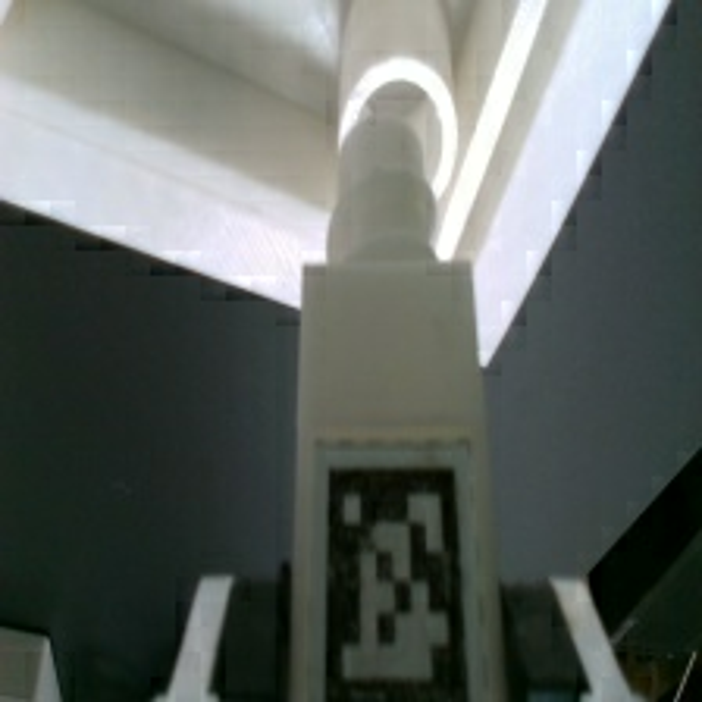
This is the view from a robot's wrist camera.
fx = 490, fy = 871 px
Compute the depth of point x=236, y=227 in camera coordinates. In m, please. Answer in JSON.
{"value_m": 0.15}

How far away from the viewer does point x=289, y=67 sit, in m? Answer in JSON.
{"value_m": 0.15}

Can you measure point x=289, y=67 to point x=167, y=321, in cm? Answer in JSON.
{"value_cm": 9}

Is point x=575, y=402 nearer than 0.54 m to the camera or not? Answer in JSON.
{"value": true}

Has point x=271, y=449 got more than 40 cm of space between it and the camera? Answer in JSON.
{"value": false}

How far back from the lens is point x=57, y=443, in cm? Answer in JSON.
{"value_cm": 25}

